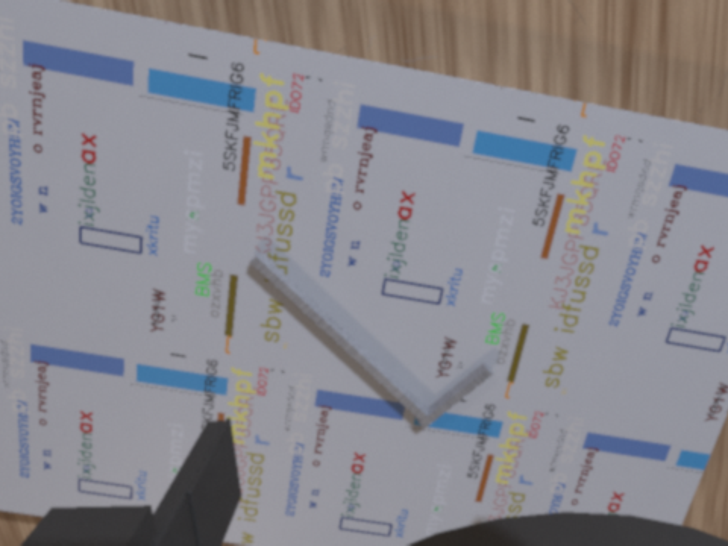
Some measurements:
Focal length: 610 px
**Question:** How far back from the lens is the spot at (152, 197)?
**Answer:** Roughly 16.7 cm

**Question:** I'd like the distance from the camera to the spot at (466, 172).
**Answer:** Roughly 15.9 cm

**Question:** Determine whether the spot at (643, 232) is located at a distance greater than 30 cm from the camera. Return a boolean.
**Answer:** False

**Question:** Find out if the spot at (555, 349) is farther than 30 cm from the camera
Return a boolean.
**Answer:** False

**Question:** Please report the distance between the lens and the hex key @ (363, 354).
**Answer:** Roughly 17.5 cm

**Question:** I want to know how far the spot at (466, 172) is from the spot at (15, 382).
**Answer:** Roughly 14.5 cm

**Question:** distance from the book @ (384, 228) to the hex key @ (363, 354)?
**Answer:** Roughly 3.7 cm

